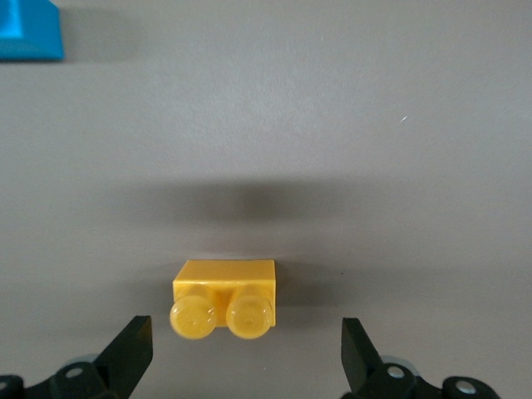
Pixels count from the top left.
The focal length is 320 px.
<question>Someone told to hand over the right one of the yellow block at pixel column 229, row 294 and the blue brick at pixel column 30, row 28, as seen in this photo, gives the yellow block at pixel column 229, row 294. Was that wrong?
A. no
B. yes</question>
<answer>A</answer>
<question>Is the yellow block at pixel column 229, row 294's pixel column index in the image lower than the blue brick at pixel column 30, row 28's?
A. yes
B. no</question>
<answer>B</answer>
